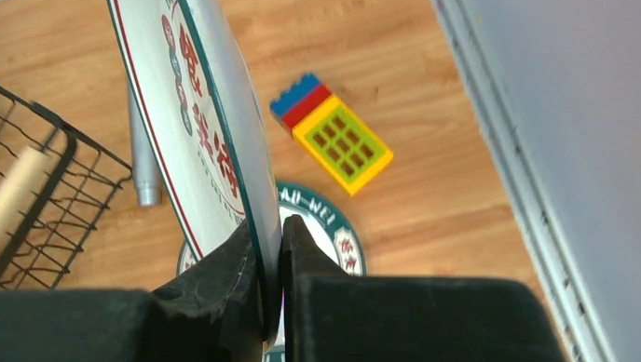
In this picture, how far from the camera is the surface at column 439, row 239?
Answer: I'd estimate 17.8 inches.
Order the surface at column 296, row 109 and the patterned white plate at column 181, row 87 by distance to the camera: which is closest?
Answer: The patterned white plate at column 181, row 87, it seems.
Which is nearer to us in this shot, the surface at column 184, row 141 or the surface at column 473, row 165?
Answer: The surface at column 184, row 141 is closer.
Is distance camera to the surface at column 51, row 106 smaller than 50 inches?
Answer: yes
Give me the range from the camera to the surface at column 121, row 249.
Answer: 17.6 inches, roughly.
